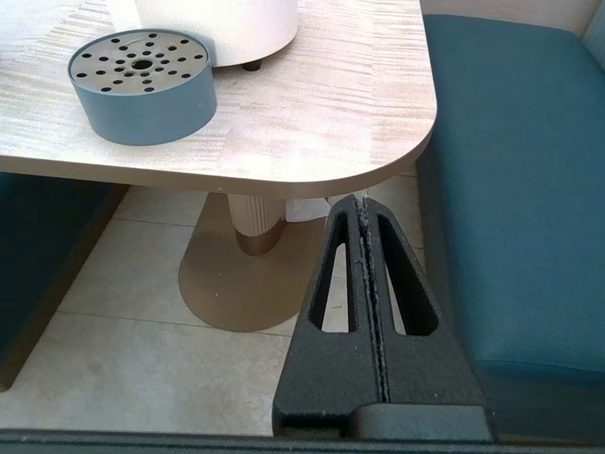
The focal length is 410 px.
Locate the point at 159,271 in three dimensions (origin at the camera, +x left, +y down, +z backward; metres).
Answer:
(0.403, 0.125, -1.166)

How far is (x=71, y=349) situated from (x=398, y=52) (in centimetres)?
101.2

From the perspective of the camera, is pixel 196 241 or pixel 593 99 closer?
pixel 593 99

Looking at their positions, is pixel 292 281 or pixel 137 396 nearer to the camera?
pixel 137 396

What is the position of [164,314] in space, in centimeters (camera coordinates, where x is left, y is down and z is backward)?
(35.9, 22.9, -107.7)

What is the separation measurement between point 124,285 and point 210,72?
0.91 metres

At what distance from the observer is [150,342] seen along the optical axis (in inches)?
40.40

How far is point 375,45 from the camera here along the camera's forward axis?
463mm

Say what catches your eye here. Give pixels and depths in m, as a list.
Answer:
- round blue drip tray (143, 86): 0.346 m

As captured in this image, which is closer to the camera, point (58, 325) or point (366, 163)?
point (366, 163)

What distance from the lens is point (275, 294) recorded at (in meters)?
1.10

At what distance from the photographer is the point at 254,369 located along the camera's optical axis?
0.97 meters

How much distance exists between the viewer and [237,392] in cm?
94.1

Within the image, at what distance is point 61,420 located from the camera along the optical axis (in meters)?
0.92

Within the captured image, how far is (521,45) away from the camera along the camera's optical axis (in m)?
1.11

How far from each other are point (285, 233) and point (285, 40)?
81.5cm

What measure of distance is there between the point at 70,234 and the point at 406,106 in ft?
3.23

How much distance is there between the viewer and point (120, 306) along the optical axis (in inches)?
43.02
